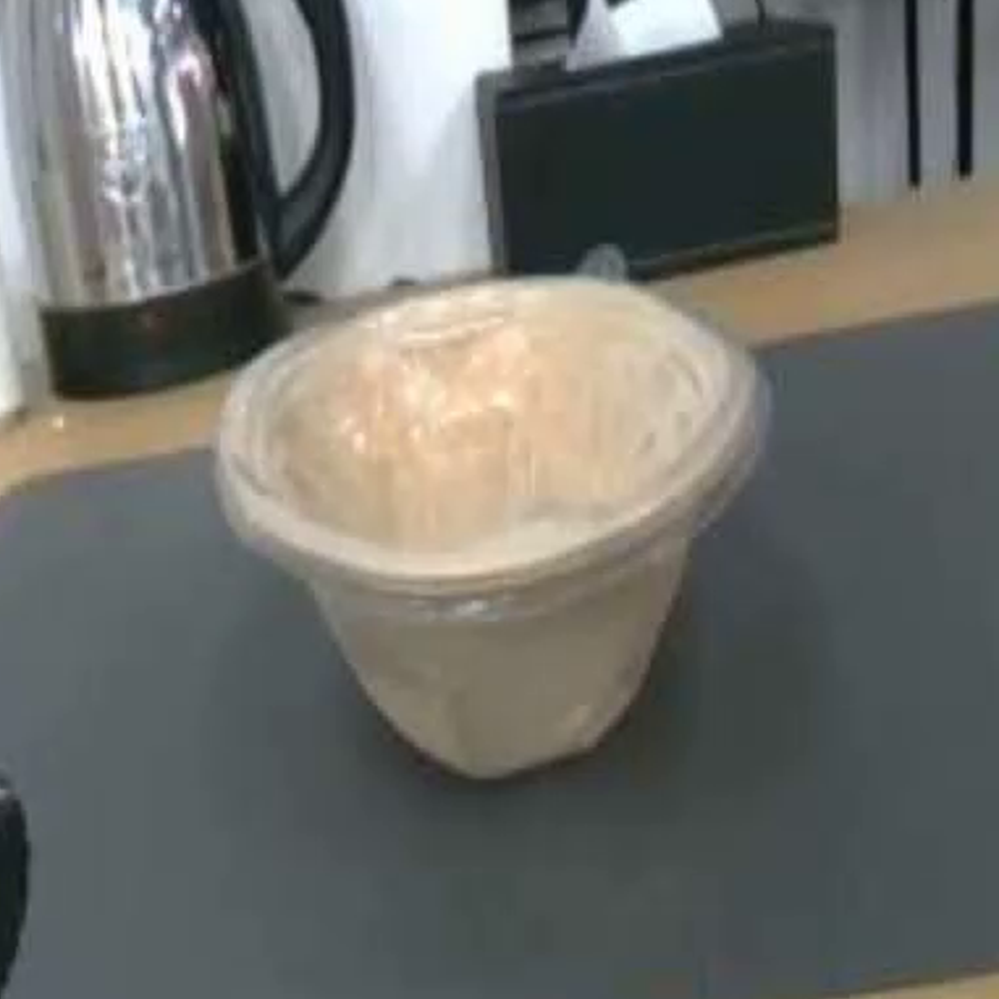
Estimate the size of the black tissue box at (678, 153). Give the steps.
Real span ≈ 19.9 cm
Endpoints: (488, 190), (836, 124)
Span in the image = √((836 - 488)² + (190 - 124)²) = 354 px
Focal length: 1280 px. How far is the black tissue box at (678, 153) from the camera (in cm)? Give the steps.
Depth = focal length × real span / span in the image = 1280 × 19.9 / 354 = 72.0 cm
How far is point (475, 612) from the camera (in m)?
0.261
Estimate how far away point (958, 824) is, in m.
0.273
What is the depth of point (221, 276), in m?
0.701
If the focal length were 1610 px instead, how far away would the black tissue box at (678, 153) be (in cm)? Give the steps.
Depth = focal length × real span / span in the image = 1610 × 19.9 / 354 = 90.5 cm
